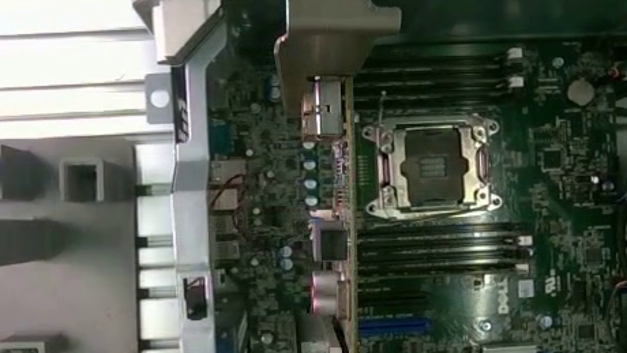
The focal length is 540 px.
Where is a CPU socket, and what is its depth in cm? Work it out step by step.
Location: (431, 164)
Endpoints: (378, 170), (489, 164)
Apparent size = √((489 - 378)² + (170 - 164)²) = 111 px
Real size ≈ 8.2 cm
Depth = focal length · real size / apparent size = 540 · 8.2 / 111 = 39.9 cm
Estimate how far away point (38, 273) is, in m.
0.408
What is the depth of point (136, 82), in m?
0.411
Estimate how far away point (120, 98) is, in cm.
41.0
